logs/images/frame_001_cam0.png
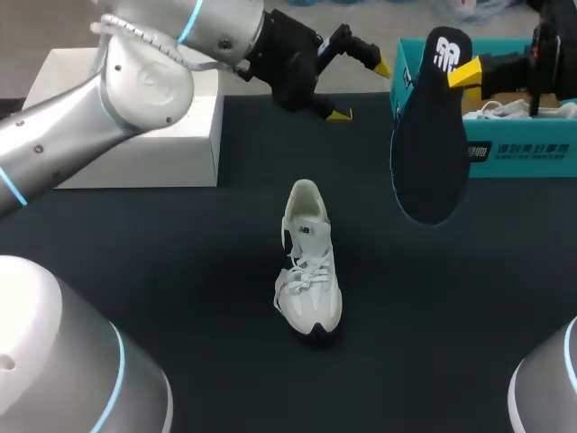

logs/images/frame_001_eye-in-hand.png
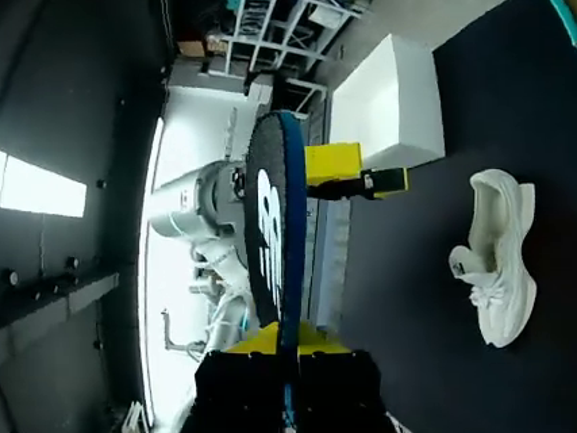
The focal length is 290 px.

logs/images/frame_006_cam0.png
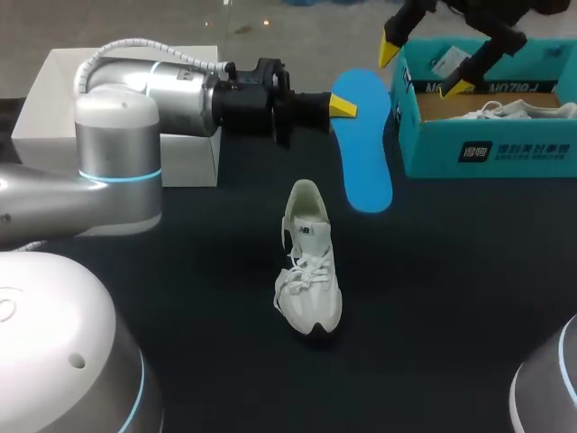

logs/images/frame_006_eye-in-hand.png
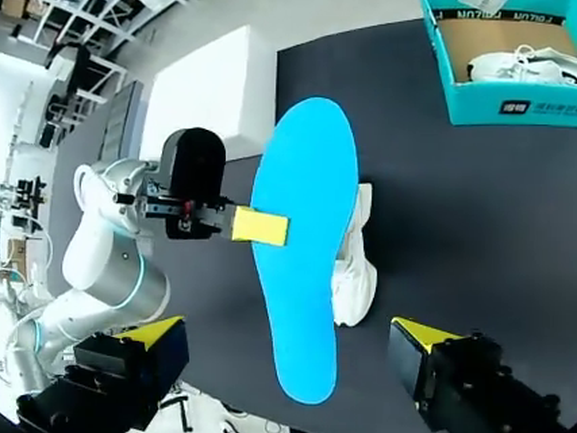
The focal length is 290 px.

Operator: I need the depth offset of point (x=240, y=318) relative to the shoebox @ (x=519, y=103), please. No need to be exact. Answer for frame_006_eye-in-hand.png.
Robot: 0.3m.
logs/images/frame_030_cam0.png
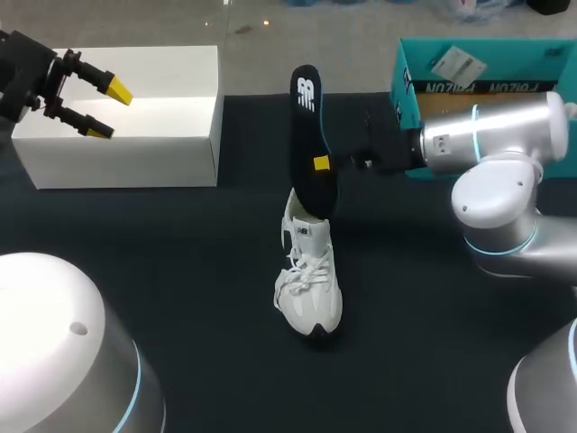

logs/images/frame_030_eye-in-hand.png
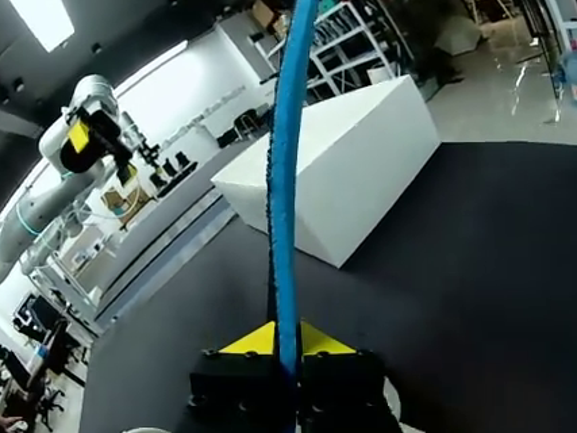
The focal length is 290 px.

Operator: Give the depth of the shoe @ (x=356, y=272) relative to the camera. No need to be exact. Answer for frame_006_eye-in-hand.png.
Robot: 0.5m.
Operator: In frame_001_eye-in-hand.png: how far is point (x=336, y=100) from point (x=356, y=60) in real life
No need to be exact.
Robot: 2.5m.
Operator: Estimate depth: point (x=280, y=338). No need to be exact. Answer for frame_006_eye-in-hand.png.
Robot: 0.2m.
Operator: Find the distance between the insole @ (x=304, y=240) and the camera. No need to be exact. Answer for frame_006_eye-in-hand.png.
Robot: 0.2m.
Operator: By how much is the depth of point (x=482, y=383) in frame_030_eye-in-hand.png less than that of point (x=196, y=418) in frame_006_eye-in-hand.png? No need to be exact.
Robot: 1.6m.
